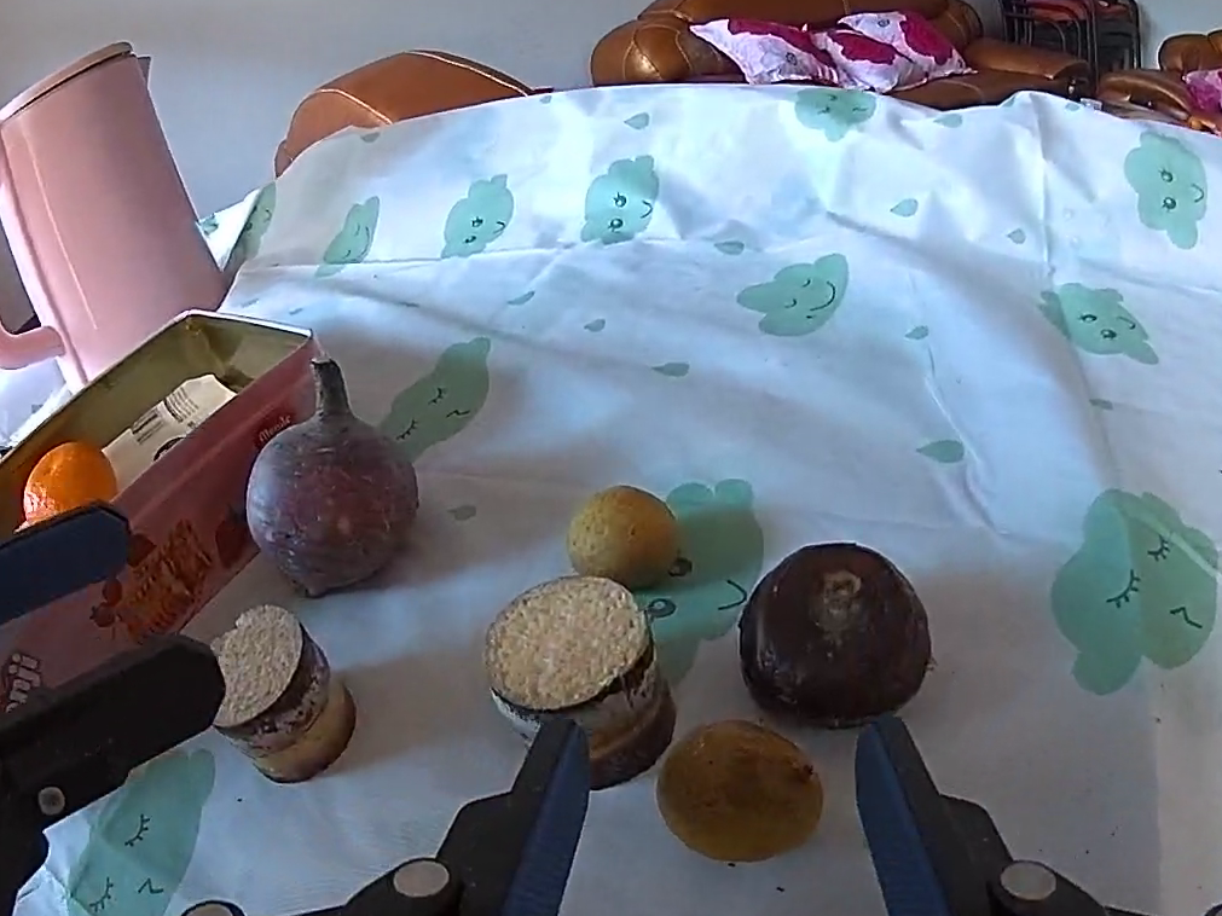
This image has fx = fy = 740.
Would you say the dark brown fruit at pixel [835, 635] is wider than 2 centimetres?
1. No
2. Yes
2
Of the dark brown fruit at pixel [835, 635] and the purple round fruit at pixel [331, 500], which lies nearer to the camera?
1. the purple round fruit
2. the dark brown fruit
2
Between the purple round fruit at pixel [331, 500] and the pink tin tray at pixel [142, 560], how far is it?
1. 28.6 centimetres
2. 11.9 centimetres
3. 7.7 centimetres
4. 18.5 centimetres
3
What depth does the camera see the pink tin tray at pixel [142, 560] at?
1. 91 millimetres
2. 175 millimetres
2
